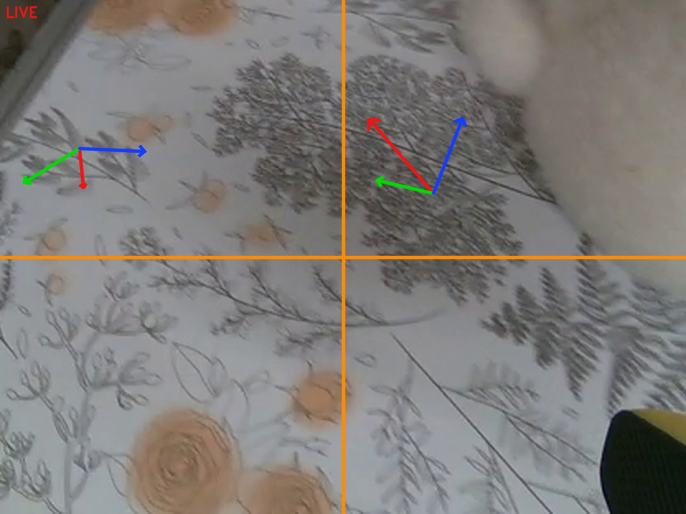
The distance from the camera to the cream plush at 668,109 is one hundred eighty-four millimetres.
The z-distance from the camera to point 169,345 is two hundred forty-five millimetres.
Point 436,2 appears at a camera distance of two hundred ninety-two millimetres.
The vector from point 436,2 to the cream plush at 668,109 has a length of one hundred thirty-nine millimetres.
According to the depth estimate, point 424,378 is two hundred thirty-eight millimetres from the camera.
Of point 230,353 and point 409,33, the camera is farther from point 409,33.
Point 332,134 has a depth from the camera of two hundred seventy-two millimetres.
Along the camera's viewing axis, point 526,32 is two hundred sixteen millimetres out.
